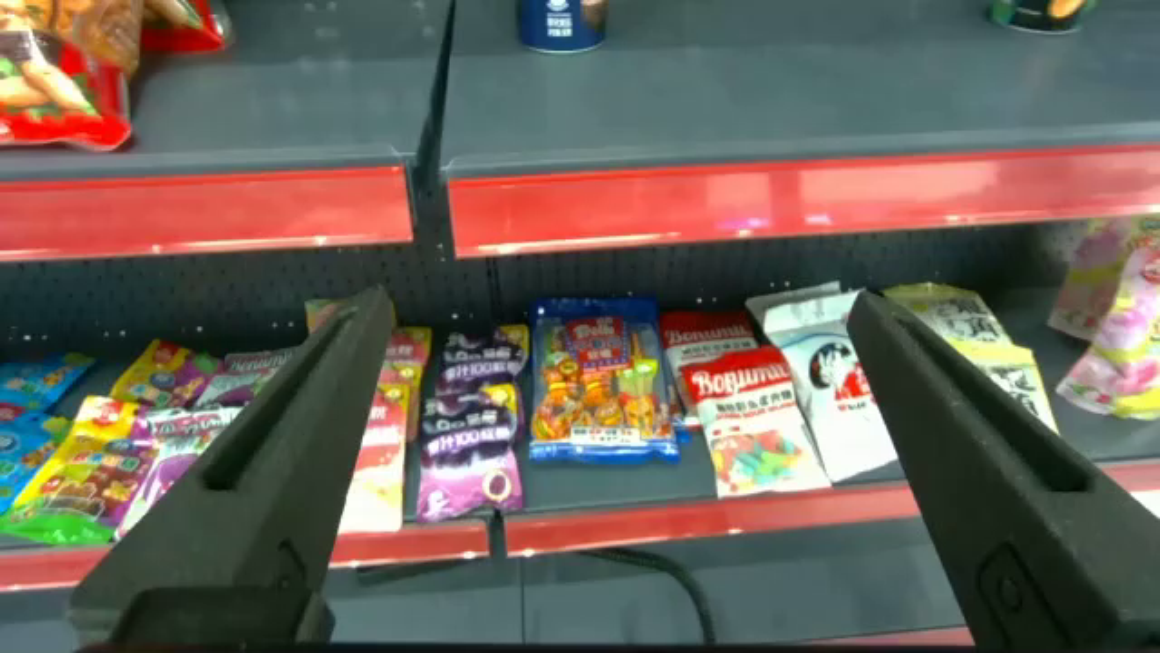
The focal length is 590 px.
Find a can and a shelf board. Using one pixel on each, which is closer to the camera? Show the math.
Can: at (553, 35), depth ≈ 41.1 cm
Shelf board: at (758, 118), depth ≈ 35.3 cm
Compare the depths: 35.3 < 41.1
Answer: shelf board
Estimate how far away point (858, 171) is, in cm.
32.7
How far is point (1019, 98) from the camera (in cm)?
37.6
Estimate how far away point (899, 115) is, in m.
0.358
